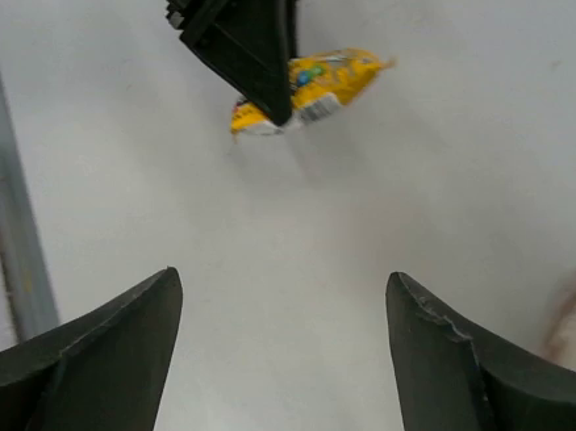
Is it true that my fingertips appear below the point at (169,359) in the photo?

No.

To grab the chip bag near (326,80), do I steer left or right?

Right.

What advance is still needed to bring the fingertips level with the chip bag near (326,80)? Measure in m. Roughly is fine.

0.21 metres.

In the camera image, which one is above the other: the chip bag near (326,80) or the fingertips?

The chip bag near (326,80).

